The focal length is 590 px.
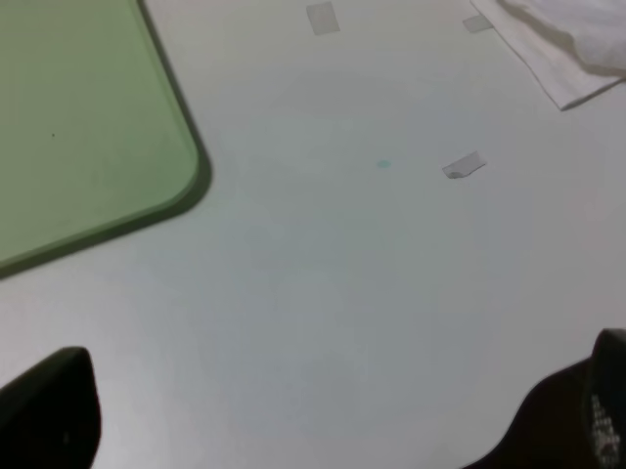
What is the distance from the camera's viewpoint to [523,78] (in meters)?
0.43

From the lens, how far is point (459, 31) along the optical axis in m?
0.45

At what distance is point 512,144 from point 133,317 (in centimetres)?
27.2

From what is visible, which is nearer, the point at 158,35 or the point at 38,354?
the point at 38,354

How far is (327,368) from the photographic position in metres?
0.34

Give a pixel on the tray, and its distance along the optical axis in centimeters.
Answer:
(79, 117), 41.4 centimeters

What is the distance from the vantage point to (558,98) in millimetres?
422

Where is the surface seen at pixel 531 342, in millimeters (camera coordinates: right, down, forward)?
(128, 65, 350)

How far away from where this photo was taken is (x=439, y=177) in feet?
1.31

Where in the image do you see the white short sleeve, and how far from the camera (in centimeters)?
(567,50), 43.5 centimeters

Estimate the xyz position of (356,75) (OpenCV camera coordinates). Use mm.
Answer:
(32, -114, 434)

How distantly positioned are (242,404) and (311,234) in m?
0.11

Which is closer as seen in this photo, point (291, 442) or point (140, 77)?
point (291, 442)

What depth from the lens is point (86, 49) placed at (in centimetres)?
44.0

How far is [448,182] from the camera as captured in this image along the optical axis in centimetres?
39.7

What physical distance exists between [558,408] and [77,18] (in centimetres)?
42.3

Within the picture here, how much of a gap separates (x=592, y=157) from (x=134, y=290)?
311mm

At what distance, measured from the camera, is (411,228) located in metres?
0.38
